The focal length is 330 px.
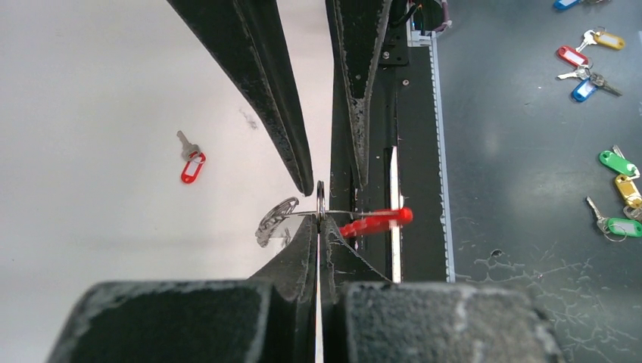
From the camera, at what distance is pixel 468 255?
1.387 feet

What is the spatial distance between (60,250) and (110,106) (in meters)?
0.216

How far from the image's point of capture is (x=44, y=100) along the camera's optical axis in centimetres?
48.9

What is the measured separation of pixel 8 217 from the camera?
43.7 cm

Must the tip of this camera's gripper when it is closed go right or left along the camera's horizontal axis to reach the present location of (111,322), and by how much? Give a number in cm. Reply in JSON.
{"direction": "left", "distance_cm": 1.9}

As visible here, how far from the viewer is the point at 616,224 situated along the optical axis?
431 millimetres

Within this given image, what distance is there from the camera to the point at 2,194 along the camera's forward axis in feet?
1.464

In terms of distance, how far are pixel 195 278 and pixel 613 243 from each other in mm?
551

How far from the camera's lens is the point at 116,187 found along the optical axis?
17.75 inches

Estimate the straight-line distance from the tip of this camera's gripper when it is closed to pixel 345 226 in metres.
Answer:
0.285

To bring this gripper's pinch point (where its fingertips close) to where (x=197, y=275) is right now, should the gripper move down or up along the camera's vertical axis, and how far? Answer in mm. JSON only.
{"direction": "down", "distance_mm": 102}

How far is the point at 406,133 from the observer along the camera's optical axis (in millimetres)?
473

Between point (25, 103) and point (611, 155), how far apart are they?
867 mm

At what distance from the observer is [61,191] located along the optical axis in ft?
1.471

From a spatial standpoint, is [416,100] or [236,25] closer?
[236,25]

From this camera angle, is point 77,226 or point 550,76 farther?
point 550,76

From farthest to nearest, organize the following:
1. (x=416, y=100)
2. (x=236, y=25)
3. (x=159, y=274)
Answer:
(x=416, y=100)
(x=159, y=274)
(x=236, y=25)

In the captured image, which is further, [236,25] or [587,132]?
[587,132]

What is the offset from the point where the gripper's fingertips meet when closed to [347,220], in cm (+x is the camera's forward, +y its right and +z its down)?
(29.4, 3.5, 3.4)

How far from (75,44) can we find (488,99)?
658 mm

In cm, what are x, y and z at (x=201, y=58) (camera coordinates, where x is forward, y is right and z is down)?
(51.2, -19.1, -19.7)

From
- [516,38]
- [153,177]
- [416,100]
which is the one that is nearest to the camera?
[153,177]

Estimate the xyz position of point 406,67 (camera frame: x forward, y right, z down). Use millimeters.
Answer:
(504, 131, -179)

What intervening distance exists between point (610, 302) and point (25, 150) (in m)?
0.818

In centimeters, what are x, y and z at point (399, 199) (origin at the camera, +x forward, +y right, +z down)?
(44.4, 10.5, 2.3)

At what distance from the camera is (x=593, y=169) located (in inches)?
18.05

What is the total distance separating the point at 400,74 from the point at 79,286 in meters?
0.533
